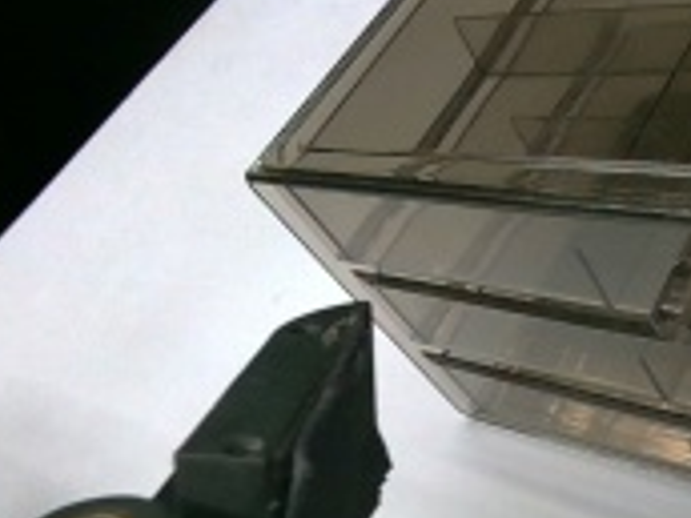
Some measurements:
Of the two, the point at (540, 291) and the point at (608, 503), the farther is the point at (608, 503).
In this image, the depth of the point at (78, 74) is roughly 129 cm.
Looking through the camera, the point at (263, 411) is about 8 cm away.
Out of the point at (431, 367) and the point at (158, 415), closest to the camera is the point at (431, 367).
The point at (94, 190) appears at a camera distance of 52 cm.
The distance of the point at (431, 367) from the point at (78, 74) is about 115 cm.
The real-world distance between the point at (158, 415) and the point at (608, 503) is approximately 19 cm.
